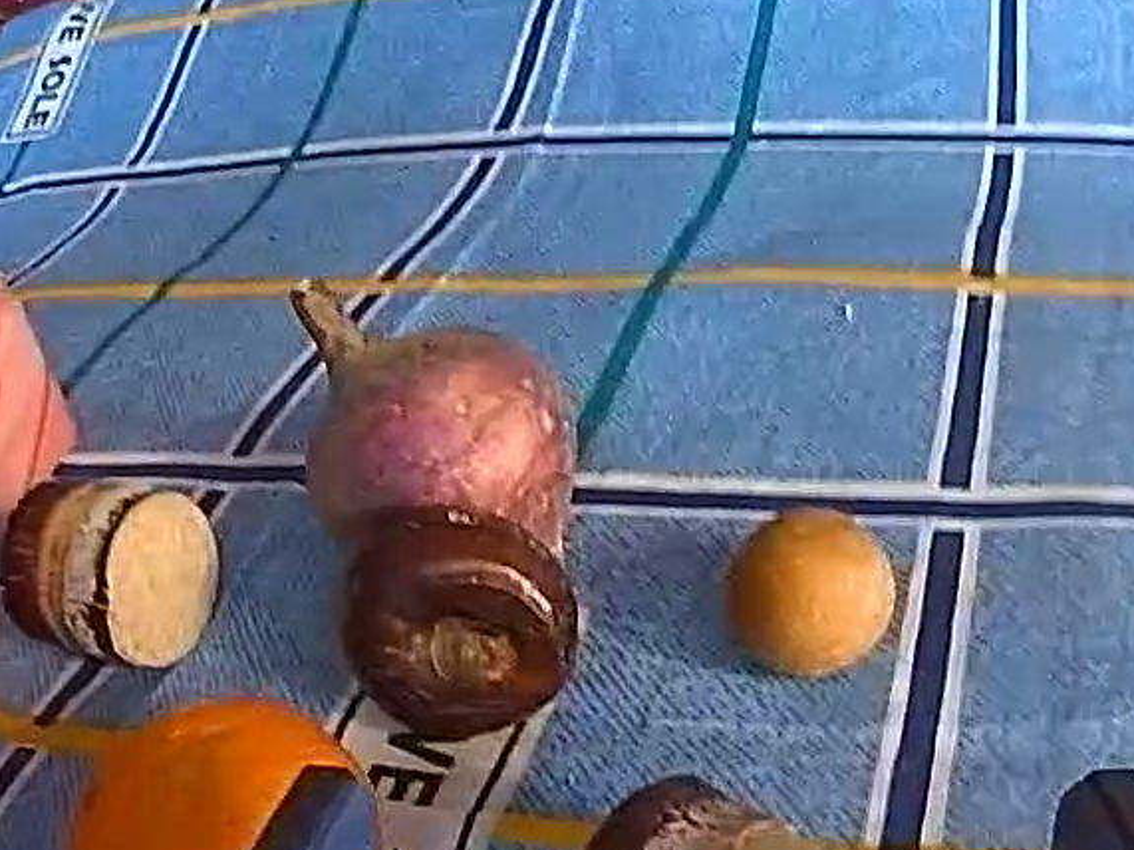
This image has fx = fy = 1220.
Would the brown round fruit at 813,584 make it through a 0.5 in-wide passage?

nope

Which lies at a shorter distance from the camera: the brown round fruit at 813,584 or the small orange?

the small orange

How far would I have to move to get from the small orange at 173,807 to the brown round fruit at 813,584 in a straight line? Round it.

4 in

